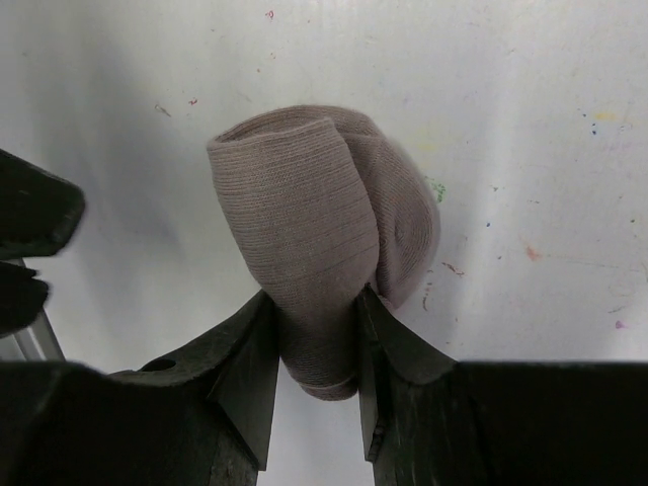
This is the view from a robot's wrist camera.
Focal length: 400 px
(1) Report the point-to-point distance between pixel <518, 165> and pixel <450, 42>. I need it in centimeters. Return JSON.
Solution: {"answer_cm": 4.3}
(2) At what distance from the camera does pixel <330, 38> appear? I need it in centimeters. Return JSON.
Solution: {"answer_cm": 12.4}
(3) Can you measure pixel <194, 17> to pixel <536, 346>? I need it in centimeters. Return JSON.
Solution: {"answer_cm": 17.1}
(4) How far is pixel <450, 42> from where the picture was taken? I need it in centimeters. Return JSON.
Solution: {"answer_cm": 11.5}
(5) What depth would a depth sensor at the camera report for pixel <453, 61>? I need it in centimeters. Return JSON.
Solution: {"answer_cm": 11.7}
